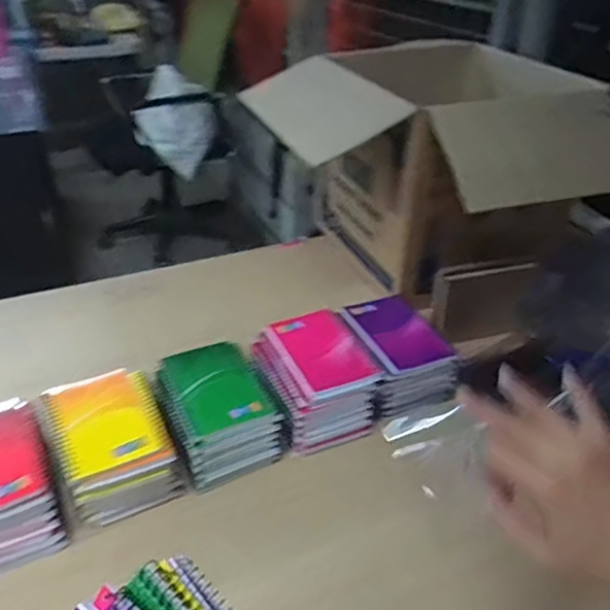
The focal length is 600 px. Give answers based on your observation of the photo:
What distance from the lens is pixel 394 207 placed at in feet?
2.790

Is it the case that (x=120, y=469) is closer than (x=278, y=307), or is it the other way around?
(x=120, y=469)

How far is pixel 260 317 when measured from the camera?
40.29 inches

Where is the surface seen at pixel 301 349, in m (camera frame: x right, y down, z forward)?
(-0.004, 0.050, 0.672)

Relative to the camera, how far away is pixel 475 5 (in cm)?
123.1

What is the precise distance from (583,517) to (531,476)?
34 millimetres

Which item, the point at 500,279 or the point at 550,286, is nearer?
the point at 500,279

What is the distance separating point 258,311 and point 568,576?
739 mm

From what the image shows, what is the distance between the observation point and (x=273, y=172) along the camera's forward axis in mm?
2787

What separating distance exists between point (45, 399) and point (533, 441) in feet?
1.605

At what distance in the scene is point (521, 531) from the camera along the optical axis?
34.9cm

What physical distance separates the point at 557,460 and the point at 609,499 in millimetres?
34

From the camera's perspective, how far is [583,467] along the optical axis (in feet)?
1.158

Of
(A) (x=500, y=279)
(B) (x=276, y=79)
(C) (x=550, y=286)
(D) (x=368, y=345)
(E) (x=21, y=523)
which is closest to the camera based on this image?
(E) (x=21, y=523)

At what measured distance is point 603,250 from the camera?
0.910 metres

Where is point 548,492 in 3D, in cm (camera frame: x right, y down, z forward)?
(14.1, 10.8, 34.6)

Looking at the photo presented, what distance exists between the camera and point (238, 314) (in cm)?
102.5

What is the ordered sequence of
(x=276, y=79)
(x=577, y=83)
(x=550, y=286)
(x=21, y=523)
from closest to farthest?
(x=21, y=523), (x=550, y=286), (x=577, y=83), (x=276, y=79)

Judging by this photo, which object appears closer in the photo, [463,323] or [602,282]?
[463,323]

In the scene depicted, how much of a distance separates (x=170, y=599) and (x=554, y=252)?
732 mm

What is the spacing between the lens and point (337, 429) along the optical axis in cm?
65.1

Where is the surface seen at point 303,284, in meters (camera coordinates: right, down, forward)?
(-0.003, -0.034, 1.012)

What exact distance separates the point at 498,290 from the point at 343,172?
32.5 centimetres
